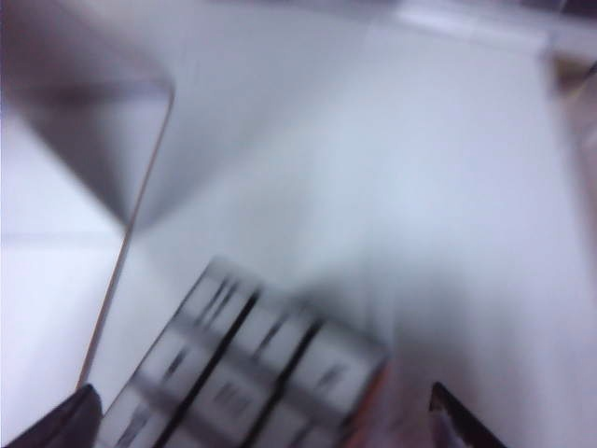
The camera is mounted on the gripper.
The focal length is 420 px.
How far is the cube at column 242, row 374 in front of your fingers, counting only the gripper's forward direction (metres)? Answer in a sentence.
Counting only the direction the gripper points, the cube at column 242, row 374 is ahead of the jaw tips by 0.007 m.
